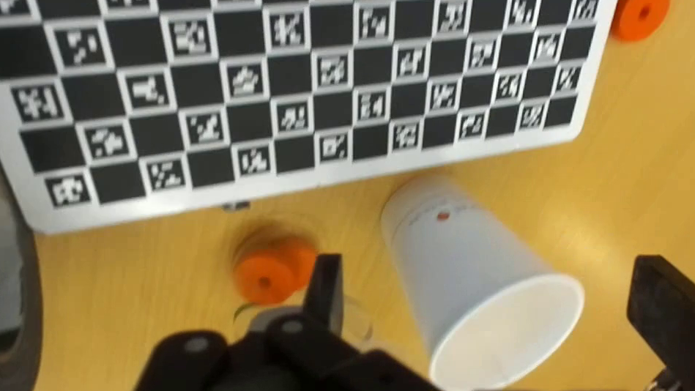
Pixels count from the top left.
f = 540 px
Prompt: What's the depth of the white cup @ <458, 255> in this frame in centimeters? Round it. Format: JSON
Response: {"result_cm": 27}

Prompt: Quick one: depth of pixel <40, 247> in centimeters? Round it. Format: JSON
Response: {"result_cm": 27}

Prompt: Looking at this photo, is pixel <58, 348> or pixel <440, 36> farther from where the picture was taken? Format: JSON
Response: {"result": "pixel <58, 348>"}

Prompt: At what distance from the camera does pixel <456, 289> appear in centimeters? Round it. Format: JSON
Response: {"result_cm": 25}

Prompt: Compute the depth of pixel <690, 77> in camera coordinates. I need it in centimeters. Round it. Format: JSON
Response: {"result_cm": 36}

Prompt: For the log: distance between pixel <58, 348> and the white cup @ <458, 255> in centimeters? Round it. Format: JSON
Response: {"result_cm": 23}

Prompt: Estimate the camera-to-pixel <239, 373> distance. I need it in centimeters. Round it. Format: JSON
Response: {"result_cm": 11}

